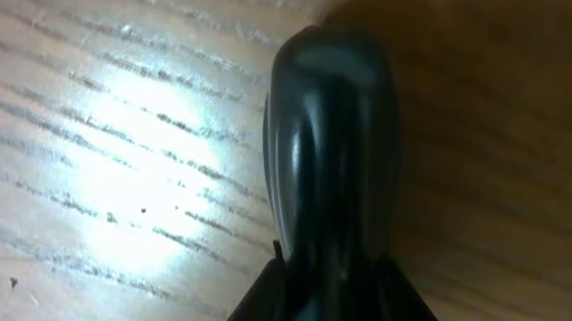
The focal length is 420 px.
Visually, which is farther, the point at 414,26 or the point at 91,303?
the point at 91,303

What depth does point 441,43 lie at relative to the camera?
0.074 metres

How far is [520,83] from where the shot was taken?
74 millimetres

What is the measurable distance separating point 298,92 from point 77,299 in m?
0.086

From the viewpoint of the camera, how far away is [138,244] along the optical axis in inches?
4.13

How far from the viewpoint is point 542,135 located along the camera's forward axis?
78mm

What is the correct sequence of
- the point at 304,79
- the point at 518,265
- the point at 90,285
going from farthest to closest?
the point at 90,285 > the point at 518,265 > the point at 304,79

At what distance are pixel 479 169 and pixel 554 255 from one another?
0.091 ft

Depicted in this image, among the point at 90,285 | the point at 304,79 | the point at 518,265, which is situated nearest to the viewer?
the point at 304,79

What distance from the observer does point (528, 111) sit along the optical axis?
76 mm

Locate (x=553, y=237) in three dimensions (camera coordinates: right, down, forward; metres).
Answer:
(0.058, 0.017, 0.086)

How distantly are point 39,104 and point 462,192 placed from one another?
0.091 metres

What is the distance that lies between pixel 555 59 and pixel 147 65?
7.8 cm

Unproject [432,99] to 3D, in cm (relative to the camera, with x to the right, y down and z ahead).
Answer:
(2.8, -1.2, 7.8)

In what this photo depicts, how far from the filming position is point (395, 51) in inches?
2.99

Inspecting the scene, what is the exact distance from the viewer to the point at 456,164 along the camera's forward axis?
8.3 cm

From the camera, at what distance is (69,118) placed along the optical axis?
94 millimetres

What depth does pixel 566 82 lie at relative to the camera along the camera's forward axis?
0.073 meters

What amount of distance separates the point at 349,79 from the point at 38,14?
0.206ft

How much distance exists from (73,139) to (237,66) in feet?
0.134

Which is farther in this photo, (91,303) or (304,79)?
(91,303)

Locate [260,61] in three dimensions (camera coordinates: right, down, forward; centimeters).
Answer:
(-0.5, -1.9, 8.1)

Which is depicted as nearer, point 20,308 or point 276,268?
point 276,268
